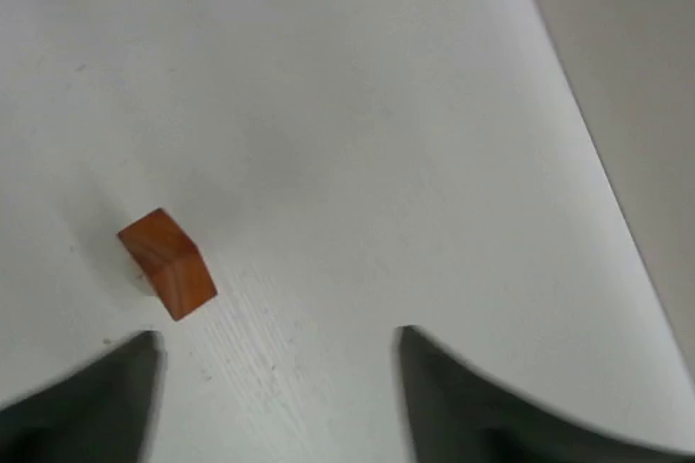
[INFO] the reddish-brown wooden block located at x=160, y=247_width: 2.8 centimetres
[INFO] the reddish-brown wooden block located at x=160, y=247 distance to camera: 28.6 centimetres
